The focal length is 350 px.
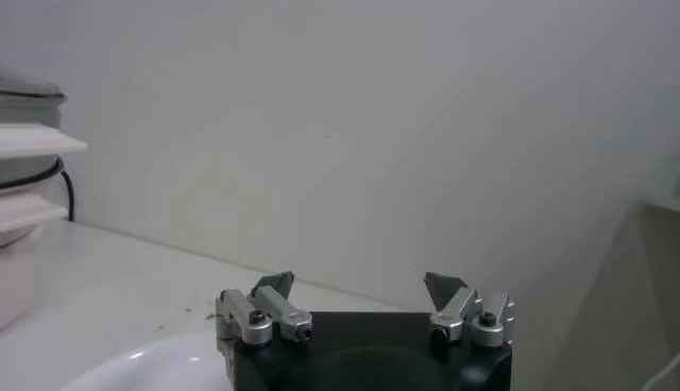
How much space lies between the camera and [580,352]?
54.3 cm

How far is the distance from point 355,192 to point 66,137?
34.9 cm

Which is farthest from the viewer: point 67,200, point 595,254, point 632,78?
point 67,200

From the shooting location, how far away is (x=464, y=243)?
1.731ft

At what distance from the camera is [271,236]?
1.825 feet

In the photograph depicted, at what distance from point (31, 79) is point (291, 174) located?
439 mm

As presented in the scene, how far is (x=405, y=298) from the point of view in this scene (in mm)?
556

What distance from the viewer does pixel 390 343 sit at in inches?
5.75

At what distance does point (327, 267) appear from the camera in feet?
1.832

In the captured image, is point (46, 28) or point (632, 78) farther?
point (46, 28)

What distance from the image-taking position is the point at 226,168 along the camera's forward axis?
0.541 m

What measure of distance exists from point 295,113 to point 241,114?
0.083 metres

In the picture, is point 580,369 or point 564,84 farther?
point 580,369

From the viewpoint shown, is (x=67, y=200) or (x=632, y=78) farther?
(x=67, y=200)

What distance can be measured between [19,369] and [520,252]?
1.934ft

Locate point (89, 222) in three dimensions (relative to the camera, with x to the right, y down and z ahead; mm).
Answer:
(-426, 43, 578)

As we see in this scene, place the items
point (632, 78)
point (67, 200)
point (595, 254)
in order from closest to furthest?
point (632, 78), point (595, 254), point (67, 200)

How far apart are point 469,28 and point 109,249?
0.609 metres

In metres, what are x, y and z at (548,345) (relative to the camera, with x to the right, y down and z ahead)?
(0.325, 0.236, 0.547)

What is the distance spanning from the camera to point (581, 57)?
467 millimetres

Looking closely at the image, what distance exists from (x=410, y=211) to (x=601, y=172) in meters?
0.273

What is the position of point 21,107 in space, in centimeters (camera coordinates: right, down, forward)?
(-25.6, -7.1, 27.4)

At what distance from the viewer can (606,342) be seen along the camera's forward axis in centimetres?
53.5
